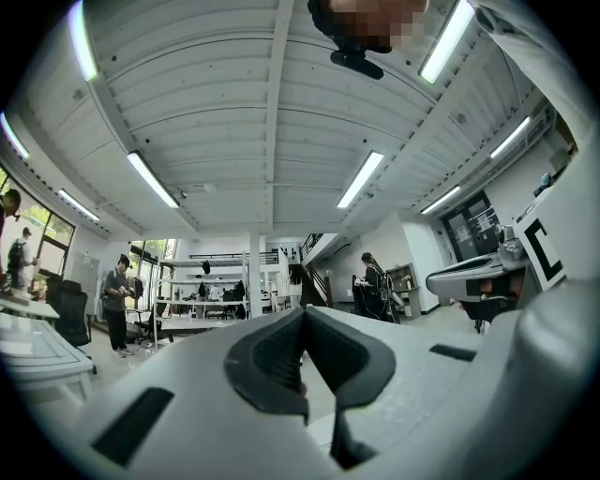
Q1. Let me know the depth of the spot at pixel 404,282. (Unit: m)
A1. 2.92

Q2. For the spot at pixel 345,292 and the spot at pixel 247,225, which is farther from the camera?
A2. spot at pixel 345,292

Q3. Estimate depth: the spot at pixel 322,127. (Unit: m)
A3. 1.50

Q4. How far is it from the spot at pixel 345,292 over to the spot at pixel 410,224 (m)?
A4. 3.07

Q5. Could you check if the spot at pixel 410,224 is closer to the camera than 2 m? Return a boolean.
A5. false

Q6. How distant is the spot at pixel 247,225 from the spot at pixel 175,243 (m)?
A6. 2.65

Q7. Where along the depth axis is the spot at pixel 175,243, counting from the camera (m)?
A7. 3.56

